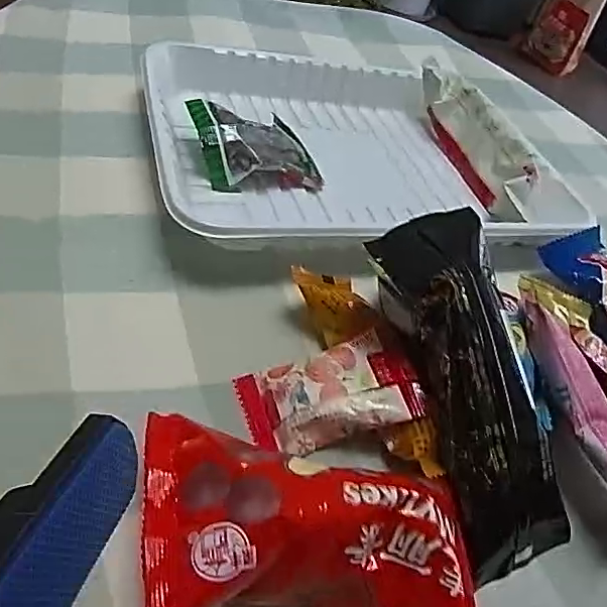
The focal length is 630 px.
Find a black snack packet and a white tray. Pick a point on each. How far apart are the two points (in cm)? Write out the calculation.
Black snack packet: at (441, 296), depth ≈ 22.8 cm
White tray: at (362, 128), depth ≈ 44.8 cm
Offset across the image ≈ 11.1 cm
Depth offset = 44.8 − 22.8 = 22.0 cm
Straight-line distance = √(offset across the image² + depth offset²) = √(11.1² + 22.0²) = 24.6 cm
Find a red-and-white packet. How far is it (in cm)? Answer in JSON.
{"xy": [346, 542], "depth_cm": 17.1}
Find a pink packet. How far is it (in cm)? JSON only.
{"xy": [575, 392], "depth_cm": 24.6}
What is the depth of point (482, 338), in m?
0.224
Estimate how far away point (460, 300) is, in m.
0.225
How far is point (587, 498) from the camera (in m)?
0.256
